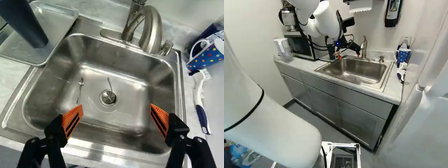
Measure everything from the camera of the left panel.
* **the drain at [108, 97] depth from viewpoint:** 54.2 cm.
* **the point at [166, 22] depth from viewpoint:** 39.4 cm.
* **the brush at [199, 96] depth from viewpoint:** 35.5 cm.
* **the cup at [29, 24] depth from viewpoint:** 27.3 cm.
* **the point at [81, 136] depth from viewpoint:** 28.1 cm.
